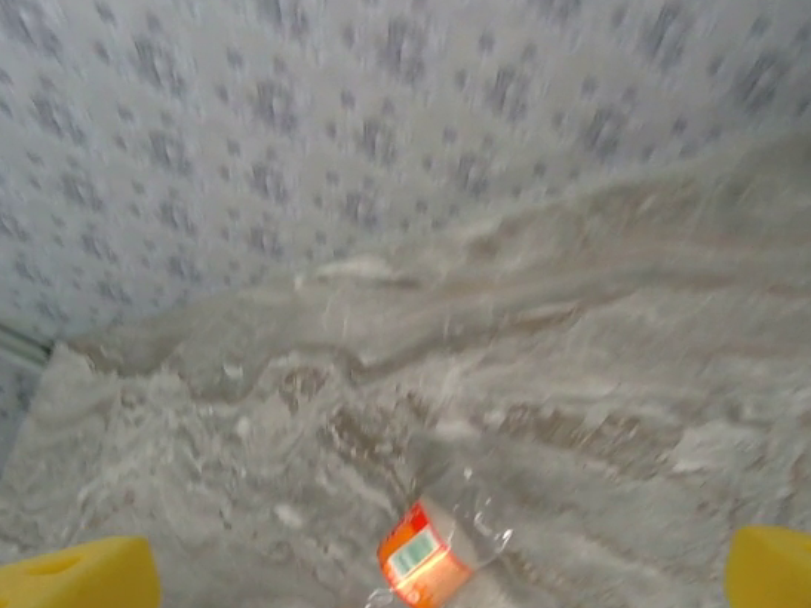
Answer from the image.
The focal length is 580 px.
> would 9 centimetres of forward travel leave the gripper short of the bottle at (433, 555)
yes
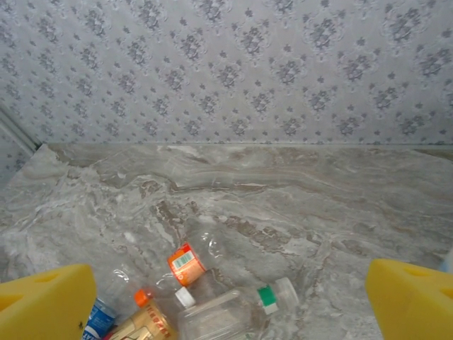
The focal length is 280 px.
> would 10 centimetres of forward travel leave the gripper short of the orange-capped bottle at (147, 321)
yes
